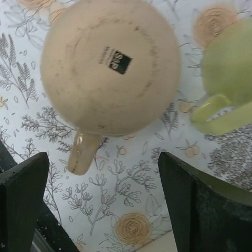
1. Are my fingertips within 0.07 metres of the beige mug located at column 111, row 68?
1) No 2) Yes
2) Yes
